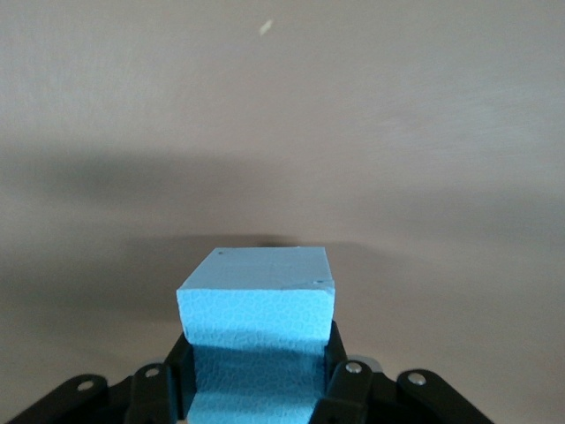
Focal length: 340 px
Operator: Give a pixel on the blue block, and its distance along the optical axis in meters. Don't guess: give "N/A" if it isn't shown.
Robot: (258,306), 0.13 m
